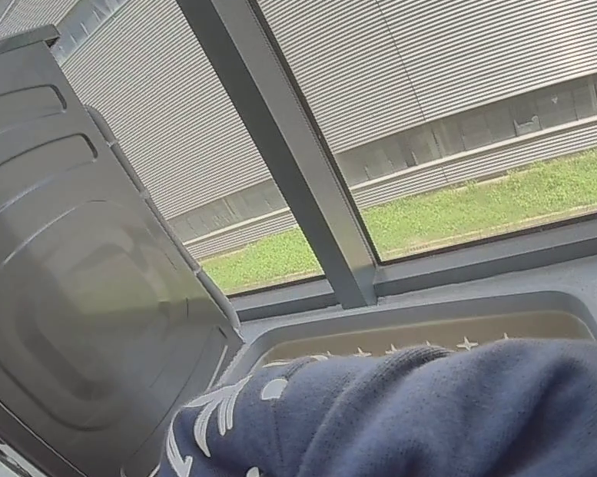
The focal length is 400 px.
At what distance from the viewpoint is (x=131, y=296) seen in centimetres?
54.6

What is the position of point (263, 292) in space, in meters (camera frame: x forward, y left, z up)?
(1.235, 0.108, -0.167)

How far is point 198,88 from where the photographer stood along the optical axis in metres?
0.92

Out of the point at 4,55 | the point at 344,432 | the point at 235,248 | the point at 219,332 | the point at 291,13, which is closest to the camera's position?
the point at 344,432

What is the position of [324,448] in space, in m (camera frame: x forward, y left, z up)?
(0.073, -0.005, -0.041)

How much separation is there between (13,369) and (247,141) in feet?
2.37

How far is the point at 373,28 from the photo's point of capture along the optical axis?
2.432ft

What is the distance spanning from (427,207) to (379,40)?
1.300 feet

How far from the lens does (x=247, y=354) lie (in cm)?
44.8

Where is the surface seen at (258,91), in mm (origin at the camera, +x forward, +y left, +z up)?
(733, 76, 280)

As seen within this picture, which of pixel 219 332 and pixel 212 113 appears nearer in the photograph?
pixel 219 332

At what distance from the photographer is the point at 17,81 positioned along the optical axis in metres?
0.45

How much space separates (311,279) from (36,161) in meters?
0.83

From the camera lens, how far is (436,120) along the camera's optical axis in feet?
2.66

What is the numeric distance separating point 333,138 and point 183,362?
0.58m

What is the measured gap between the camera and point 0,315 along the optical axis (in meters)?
0.38

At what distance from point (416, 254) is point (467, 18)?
0.56 m

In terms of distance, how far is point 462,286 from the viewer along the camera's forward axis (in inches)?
35.11

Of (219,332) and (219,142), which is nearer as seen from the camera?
(219,332)

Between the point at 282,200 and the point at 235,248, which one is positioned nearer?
the point at 282,200

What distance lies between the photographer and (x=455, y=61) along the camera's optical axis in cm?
72.9

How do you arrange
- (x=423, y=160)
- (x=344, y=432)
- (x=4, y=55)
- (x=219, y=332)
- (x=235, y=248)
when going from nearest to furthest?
(x=344, y=432), (x=4, y=55), (x=219, y=332), (x=423, y=160), (x=235, y=248)

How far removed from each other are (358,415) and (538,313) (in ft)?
1.05
